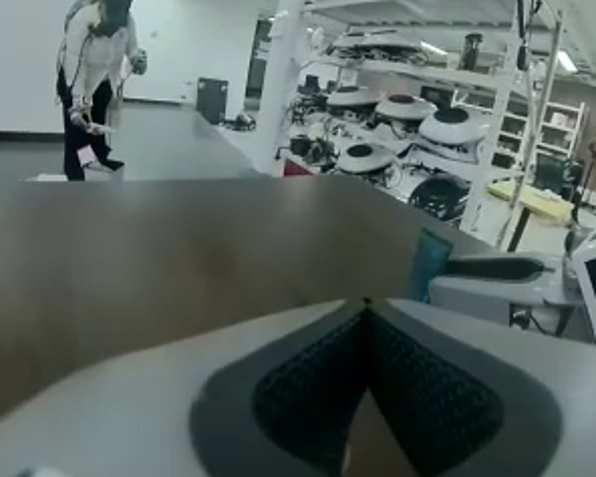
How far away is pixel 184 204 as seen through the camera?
48.8 cm

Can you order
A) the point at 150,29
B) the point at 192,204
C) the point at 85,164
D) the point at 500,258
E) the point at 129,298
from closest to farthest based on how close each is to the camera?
1. the point at 500,258
2. the point at 129,298
3. the point at 192,204
4. the point at 85,164
5. the point at 150,29

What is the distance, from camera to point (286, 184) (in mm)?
642

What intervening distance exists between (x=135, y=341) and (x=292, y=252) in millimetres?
217

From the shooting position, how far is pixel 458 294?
228mm

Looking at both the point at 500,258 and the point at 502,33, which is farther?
the point at 502,33

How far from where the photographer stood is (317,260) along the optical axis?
40.7 cm

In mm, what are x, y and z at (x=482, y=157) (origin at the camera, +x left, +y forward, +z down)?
(-754, 1070, -306)

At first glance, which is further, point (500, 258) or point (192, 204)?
point (192, 204)

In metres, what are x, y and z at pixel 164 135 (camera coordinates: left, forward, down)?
(1.689, 3.579, -1.179)

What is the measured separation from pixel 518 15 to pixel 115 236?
139.5cm

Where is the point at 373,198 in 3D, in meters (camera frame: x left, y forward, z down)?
(-0.162, 0.644, -0.084)

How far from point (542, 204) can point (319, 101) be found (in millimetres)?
1882

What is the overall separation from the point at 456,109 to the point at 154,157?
2.671 metres

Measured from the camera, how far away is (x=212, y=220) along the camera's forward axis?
1.502 feet

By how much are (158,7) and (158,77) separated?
1201 millimetres

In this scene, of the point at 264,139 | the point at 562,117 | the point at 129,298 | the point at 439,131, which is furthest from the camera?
the point at 562,117

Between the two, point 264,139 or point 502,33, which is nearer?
point 502,33

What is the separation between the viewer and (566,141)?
140.28 inches

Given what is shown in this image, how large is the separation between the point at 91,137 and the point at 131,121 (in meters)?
2.499

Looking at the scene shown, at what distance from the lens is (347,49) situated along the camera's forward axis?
1709mm

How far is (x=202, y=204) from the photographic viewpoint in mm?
500

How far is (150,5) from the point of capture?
13.013ft
